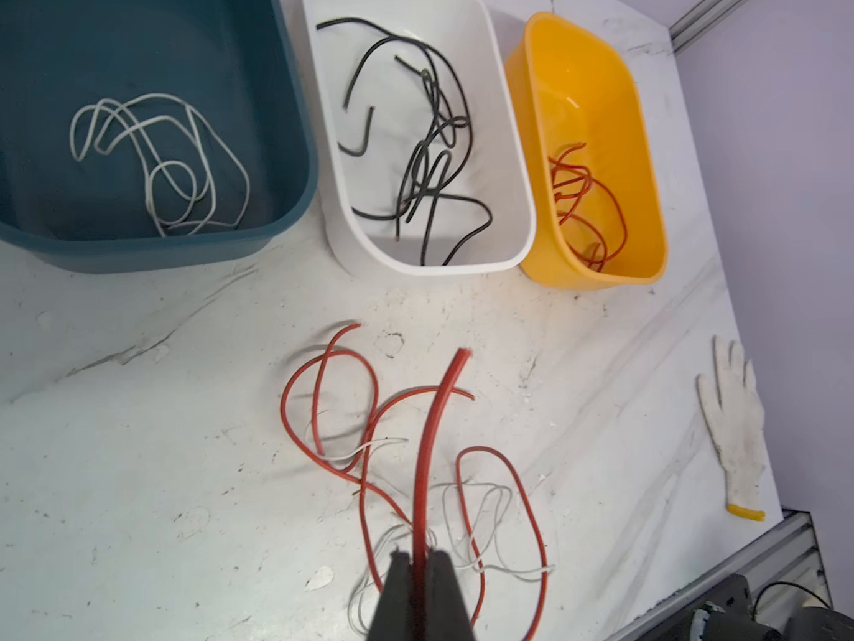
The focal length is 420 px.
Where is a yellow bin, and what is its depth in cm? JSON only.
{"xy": [576, 102], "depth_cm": 48.4}
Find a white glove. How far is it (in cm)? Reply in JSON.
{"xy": [734, 411], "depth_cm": 54.5}
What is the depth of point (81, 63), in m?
0.249
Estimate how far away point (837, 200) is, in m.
0.559
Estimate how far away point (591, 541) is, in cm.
38.8
